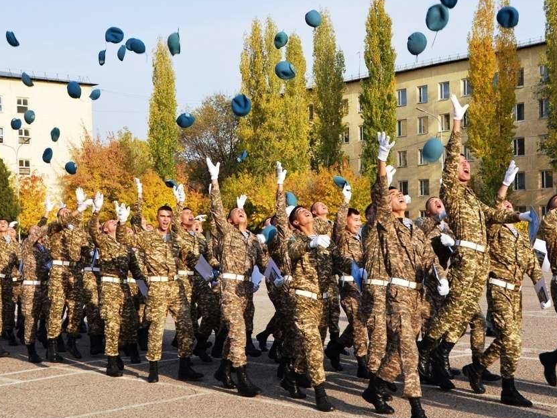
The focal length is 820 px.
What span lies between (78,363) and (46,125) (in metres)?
62.0

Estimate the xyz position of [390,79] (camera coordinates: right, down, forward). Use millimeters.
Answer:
(6924, -8001, 50882)

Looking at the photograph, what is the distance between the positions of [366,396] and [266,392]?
1438 millimetres

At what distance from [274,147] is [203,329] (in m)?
36.8

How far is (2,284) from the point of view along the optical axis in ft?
42.1

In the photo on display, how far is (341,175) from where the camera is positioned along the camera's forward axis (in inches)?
1854

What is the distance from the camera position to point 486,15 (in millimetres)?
48866

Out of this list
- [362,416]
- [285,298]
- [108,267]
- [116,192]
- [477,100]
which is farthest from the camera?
[116,192]

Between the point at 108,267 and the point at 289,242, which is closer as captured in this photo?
the point at 289,242

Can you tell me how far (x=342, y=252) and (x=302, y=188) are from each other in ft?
124

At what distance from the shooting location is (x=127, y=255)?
10.9 metres

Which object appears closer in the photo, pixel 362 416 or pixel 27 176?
pixel 362 416

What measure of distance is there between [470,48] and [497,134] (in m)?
5.32

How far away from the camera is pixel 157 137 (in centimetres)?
5816

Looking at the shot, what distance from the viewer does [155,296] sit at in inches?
382

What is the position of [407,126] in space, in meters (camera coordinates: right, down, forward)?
(10.44, -6.65, 66.35)

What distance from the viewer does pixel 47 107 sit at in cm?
6944

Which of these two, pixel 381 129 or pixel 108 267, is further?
pixel 381 129

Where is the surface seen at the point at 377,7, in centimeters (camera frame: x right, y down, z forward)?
(601, -1218, 4988)

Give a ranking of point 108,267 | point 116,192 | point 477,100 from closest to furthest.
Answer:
point 108,267 < point 477,100 < point 116,192

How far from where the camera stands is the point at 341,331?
13020 millimetres

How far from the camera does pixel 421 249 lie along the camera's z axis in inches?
311

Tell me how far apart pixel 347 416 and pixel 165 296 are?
311 centimetres
